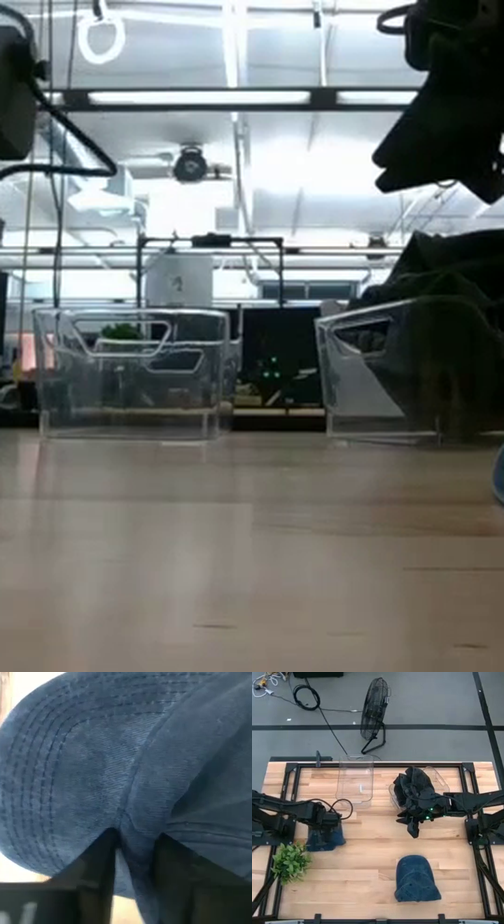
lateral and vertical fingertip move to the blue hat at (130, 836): left: 2mm; up: 10mm
